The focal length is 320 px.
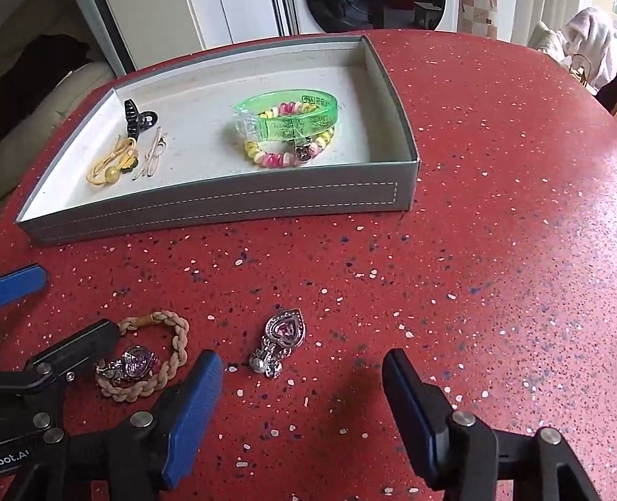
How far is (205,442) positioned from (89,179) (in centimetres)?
22.8

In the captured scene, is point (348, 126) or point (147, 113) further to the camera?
point (147, 113)

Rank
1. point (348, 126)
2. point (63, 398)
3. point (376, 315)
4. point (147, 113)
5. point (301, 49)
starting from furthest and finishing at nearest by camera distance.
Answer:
1. point (301, 49)
2. point (147, 113)
3. point (348, 126)
4. point (376, 315)
5. point (63, 398)

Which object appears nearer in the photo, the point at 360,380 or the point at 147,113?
the point at 360,380

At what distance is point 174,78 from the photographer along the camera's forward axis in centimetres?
29.9

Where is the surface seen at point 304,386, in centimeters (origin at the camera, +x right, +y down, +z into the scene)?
(-0.2, 5.8, 13.0)

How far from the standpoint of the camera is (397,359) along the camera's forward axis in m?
0.101

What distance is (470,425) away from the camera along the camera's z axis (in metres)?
0.066

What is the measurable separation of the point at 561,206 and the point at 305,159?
179mm

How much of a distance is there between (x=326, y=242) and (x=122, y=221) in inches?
5.16

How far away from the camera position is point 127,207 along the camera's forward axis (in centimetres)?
17.0

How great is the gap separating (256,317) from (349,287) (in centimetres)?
4.7

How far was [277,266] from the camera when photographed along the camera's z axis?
0.545 feet

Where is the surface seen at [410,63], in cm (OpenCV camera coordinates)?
(11.0, -20.5, 29.4)

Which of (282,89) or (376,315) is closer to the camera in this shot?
(376,315)

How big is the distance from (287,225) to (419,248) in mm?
74

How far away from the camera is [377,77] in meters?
0.234

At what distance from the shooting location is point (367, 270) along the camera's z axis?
0.158 meters

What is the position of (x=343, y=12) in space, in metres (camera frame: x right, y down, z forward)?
(0.131, -0.872, 0.925)

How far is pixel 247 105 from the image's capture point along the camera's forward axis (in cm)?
22.3

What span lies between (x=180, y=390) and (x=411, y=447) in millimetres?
71

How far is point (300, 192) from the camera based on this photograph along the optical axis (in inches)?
6.52

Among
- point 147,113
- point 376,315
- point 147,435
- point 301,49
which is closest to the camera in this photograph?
point 147,435
